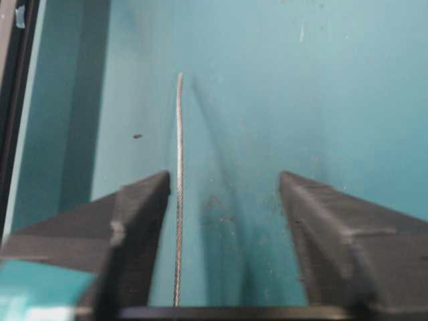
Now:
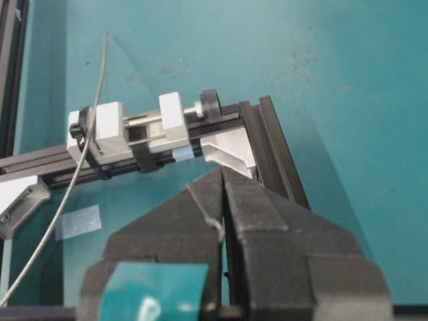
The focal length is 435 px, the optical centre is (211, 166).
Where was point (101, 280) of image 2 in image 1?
on the gripper
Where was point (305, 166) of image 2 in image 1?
out of view
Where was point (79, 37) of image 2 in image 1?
[128, 63]
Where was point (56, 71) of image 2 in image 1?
[80, 136]
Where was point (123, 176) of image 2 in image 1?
out of view
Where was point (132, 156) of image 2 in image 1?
out of view
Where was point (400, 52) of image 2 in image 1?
out of view
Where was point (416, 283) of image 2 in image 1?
out of view
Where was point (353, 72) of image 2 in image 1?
out of view
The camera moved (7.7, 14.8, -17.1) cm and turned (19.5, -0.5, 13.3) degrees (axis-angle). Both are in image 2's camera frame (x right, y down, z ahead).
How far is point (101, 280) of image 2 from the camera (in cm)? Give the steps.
Match in image 1: it moves with the camera, so can't triangulate
Depth ≈ 7.2 cm
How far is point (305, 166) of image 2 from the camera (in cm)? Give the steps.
Match in image 1: out of view, so can't triangulate
Depth ≈ 27.9 cm
